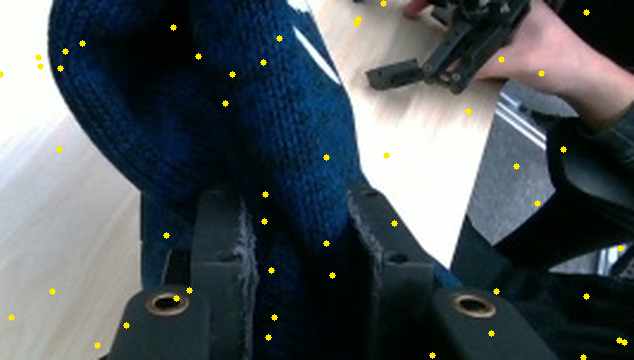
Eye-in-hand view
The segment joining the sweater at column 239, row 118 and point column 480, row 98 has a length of 44.6 centimeters.
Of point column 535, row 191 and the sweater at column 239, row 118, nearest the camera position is the sweater at column 239, row 118.
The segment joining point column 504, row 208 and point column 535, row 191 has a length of 14.4 centimeters.
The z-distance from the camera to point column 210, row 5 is 8.4 centimeters.
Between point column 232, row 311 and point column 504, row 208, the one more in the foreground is point column 232, row 311.
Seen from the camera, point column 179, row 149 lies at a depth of 10.5 centimeters.
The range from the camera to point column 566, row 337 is 48.7 centimeters.
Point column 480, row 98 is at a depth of 50.1 centimeters.
